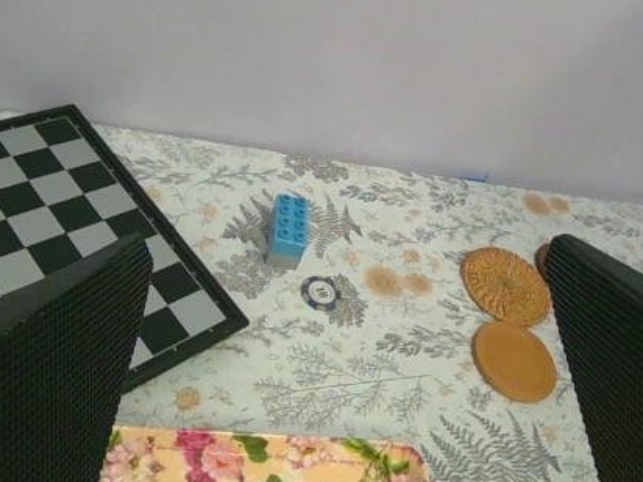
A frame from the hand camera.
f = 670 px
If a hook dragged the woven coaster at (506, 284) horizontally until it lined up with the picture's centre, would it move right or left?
Left.

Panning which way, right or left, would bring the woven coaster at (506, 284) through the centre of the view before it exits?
Right.

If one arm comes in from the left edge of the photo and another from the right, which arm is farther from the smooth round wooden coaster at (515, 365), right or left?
Left.

